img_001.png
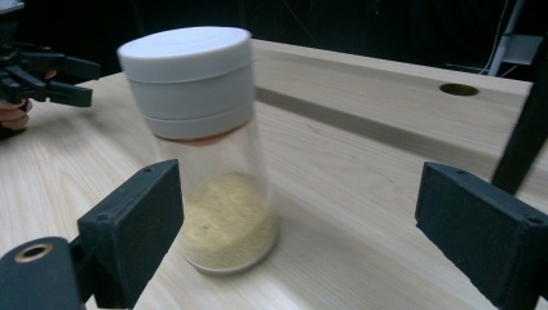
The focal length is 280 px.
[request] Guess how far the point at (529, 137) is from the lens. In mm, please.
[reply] around 97 millimeters
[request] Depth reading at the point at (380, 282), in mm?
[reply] around 148 millimeters
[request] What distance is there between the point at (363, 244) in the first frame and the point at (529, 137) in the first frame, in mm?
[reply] around 99 millimeters
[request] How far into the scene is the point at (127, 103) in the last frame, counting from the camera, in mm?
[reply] around 398 millimeters
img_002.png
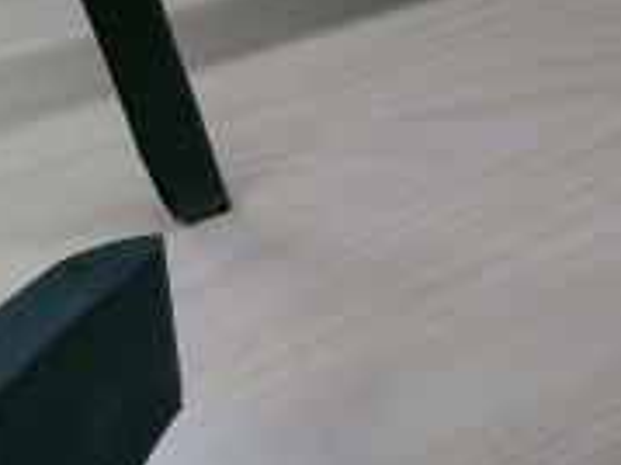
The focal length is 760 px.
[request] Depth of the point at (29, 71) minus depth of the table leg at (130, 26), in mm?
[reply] around 110 millimeters
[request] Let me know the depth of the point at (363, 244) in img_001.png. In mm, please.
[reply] around 168 millimeters
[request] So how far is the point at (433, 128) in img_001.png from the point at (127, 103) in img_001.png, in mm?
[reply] around 389 millimeters
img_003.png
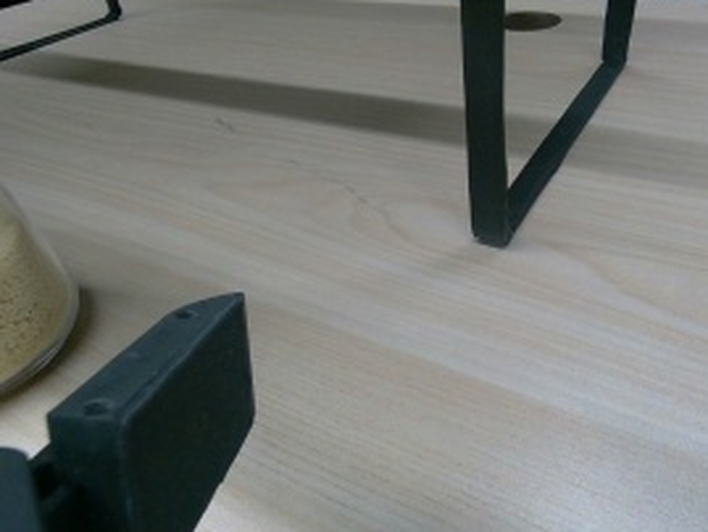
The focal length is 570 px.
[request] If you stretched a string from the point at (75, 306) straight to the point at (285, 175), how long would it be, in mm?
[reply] around 105 millimeters
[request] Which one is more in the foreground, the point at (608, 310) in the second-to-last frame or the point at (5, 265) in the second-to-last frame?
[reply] the point at (608, 310) in the second-to-last frame
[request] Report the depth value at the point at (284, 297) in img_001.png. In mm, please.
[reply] around 143 millimeters
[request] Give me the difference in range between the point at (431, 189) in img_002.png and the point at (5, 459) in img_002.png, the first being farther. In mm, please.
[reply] around 128 millimeters
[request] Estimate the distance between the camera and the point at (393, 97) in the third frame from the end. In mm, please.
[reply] around 349 millimeters
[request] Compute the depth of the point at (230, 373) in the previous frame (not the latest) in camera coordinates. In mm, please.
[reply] around 169 millimeters
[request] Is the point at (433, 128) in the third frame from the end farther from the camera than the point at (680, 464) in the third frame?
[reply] yes
